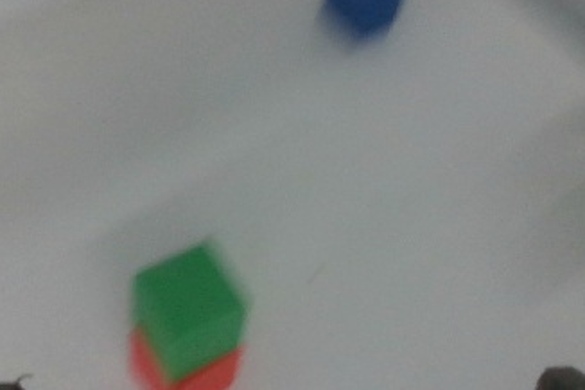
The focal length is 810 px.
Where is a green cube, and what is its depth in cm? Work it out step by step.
Location: (187, 299)
Endpoints: (145, 334), (232, 287)
Size in pixels = √((232 − 145)² + (334 − 287)²) = 99 px
True size ≈ 5.9 cm
Depth = focal length × true size / size in pixels = 810 × 5.9 / 99 = 48.3 cm
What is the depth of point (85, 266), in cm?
58.8
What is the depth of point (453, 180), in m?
0.661
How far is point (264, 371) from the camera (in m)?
0.549
